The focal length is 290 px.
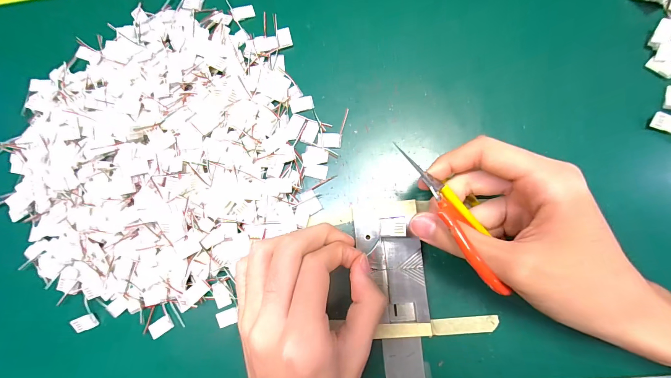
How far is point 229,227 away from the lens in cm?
23.4

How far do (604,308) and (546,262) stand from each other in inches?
1.40

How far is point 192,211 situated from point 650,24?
396mm

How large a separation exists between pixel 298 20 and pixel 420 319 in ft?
0.90

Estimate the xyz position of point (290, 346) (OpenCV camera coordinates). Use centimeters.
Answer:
(-2.2, 7.7, 14.5)

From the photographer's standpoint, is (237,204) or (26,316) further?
(26,316)

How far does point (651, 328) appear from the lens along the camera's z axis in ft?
0.48

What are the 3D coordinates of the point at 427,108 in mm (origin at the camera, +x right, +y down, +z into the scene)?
(78, -68, 249)

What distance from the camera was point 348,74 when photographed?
0.855 ft

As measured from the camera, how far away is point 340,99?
0.846 feet

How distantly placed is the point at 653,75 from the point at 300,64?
28.8 cm

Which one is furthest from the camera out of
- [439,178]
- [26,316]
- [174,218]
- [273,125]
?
[26,316]

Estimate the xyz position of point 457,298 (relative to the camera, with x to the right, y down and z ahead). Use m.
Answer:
(0.094, 0.085, 0.228)

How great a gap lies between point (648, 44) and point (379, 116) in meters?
0.22

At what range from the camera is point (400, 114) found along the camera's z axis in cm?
25.1

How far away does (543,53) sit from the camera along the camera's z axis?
0.831 ft

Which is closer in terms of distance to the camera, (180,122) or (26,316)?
(180,122)

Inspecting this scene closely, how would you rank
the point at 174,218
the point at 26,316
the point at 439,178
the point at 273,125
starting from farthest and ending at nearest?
1. the point at 26,316
2. the point at 273,125
3. the point at 174,218
4. the point at 439,178

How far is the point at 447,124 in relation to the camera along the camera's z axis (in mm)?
246

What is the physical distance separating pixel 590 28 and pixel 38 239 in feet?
1.67

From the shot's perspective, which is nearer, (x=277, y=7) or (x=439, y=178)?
(x=439, y=178)

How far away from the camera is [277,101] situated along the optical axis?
26.0 centimetres

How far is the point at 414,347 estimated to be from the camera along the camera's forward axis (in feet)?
0.73
